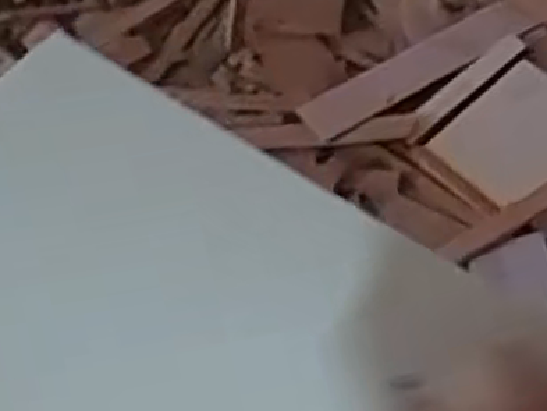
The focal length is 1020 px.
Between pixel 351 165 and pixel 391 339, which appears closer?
pixel 391 339

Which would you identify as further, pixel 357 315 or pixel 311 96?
pixel 311 96

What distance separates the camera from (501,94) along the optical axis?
5.012ft

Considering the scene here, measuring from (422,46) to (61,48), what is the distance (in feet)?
3.26

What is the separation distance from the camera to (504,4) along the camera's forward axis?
161.9 centimetres

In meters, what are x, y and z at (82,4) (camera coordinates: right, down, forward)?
(-0.315, -0.332, 1.733)

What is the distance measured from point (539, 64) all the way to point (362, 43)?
0.28 meters

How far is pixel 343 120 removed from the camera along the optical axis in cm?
155.8

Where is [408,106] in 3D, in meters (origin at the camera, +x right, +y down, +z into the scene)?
(0.207, -0.151, 1.556)

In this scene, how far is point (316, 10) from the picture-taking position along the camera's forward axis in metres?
1.68

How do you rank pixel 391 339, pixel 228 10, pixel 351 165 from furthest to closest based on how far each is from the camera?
pixel 228 10, pixel 351 165, pixel 391 339

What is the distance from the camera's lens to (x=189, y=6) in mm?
1725

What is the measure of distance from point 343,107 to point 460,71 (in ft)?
0.62

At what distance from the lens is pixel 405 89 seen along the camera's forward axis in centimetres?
156.8

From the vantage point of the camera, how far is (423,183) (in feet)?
4.90

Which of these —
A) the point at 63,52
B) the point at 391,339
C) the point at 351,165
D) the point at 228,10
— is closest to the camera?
the point at 391,339

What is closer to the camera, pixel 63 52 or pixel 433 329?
pixel 433 329

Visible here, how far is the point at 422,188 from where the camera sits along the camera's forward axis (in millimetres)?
1490

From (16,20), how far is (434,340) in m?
1.33

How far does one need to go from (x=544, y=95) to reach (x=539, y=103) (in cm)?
1.6

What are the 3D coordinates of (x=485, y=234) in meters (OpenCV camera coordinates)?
(0.288, 0.040, 1.372)

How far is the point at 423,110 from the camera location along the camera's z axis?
154.3 centimetres

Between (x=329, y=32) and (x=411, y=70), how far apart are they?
16.2 centimetres
